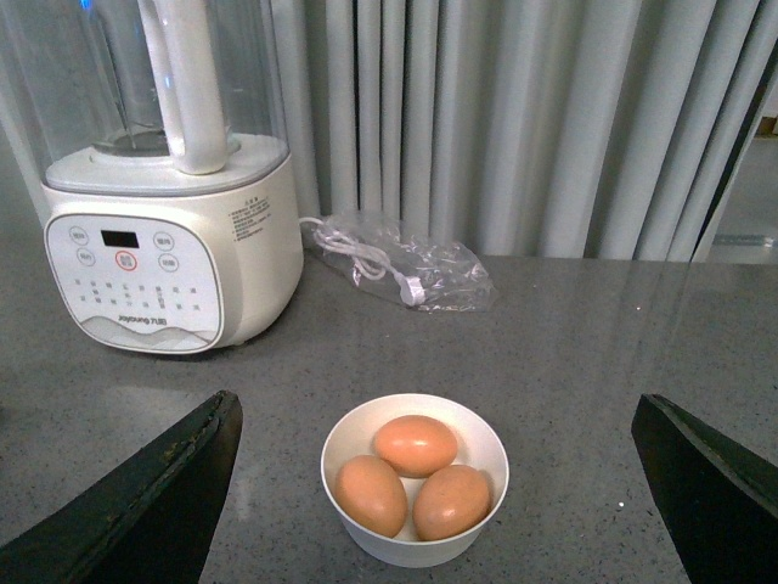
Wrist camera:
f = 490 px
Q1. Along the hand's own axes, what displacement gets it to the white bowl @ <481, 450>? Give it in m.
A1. 0.054 right, 0.185 down, 0.158 forward

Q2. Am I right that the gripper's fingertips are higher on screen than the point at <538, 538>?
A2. yes

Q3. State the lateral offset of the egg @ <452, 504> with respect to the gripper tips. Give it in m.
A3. 0.028 right

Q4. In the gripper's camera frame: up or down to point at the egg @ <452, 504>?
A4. down

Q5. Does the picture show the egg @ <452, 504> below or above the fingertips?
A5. below

